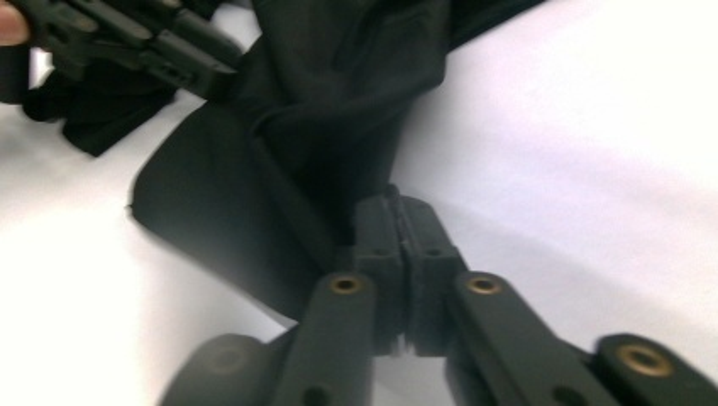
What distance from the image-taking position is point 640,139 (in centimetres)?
15.7

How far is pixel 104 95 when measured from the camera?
0.218m

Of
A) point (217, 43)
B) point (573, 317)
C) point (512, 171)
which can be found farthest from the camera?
point (217, 43)

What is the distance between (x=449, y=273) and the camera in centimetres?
7.7

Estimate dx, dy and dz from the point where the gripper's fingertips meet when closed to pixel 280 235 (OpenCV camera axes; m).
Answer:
(-0.044, 0.009, 0.054)

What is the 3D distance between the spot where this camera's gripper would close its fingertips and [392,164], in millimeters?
65

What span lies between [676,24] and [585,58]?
5.2cm

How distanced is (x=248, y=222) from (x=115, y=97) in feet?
0.418

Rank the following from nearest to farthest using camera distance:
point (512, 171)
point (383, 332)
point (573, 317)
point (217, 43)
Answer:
point (383, 332), point (573, 317), point (512, 171), point (217, 43)

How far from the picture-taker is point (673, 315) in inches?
4.75

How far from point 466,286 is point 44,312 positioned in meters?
0.186

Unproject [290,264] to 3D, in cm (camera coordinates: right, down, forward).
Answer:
(-2.9, 2.7, 15.9)

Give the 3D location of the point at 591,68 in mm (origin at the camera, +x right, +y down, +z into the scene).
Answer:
(117, -67, 183)

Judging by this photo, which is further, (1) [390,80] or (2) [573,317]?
(1) [390,80]

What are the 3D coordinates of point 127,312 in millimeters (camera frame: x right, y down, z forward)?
(-97, 46, 154)

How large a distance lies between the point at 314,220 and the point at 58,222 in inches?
5.41

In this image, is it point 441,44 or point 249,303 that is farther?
point 441,44

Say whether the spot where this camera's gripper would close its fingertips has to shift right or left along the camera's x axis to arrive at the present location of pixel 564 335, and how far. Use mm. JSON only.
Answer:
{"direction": "right", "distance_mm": 61}

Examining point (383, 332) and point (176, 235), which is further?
point (176, 235)

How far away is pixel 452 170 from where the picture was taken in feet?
0.542

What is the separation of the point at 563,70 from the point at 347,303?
0.595ft

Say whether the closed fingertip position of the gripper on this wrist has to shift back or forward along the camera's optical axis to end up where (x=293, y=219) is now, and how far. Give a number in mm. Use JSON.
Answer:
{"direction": "forward", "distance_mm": 52}

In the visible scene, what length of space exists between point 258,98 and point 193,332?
13.0 cm

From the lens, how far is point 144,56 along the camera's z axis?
0.191 metres

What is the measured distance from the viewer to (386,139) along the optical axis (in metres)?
0.177

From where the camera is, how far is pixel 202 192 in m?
0.187

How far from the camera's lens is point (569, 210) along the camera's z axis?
14.6cm
